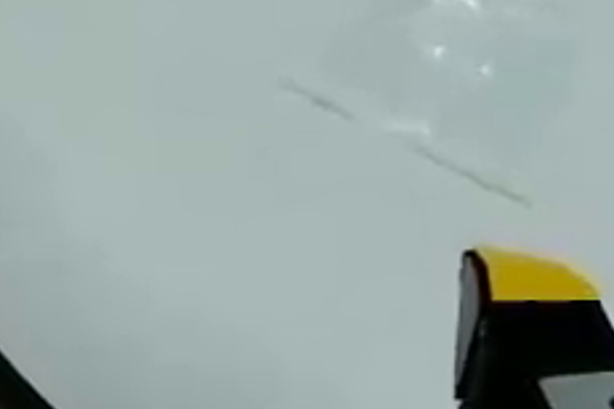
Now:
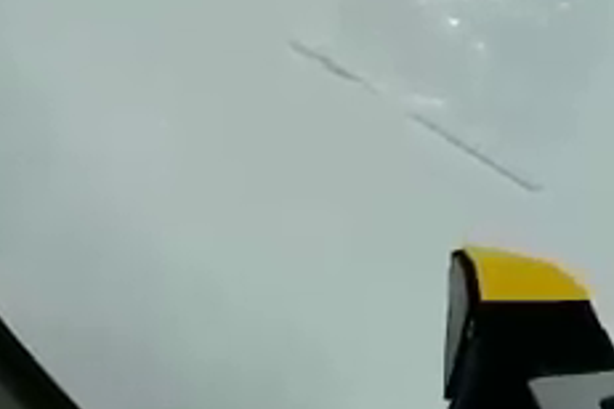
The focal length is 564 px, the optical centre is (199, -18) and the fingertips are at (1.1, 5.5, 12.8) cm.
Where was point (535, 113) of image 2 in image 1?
[521, 129]
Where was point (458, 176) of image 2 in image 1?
[447, 196]
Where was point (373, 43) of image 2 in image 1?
[357, 75]
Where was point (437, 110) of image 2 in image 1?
[422, 134]
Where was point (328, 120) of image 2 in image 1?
[316, 151]
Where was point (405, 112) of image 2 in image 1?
[391, 139]
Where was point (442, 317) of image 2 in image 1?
[453, 320]
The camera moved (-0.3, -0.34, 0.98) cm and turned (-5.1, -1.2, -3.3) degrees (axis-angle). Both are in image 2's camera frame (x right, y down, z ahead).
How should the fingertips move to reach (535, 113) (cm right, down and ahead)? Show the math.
In image 1: (521, 129)
Lens distortion: too large to triangulate
Depth by eye ≈ 27.7 cm
Right of the camera ≈ 19.3 cm
Down from the camera ≈ 7.5 cm
Offset = (right, down, depth) - fingertips = (19.3, 7.5, 27.7) - (1.1, 5.5, 12.8) = (18.2, 2.0, 14.9) cm
Between the fingers? no
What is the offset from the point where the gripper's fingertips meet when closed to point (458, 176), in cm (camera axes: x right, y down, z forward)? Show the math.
In image 1: (447, 196)
Lens distortion: too large to triangulate
Depth by eye ≈ 24.8 cm
Right of the camera ≈ 12.9 cm
Down from the camera ≈ 9.7 cm
Offset = (right, down, depth) - fingertips = (12.9, 9.7, 24.8) - (1.1, 5.5, 12.8) = (11.8, 4.2, 12.0) cm
Between the fingers? no
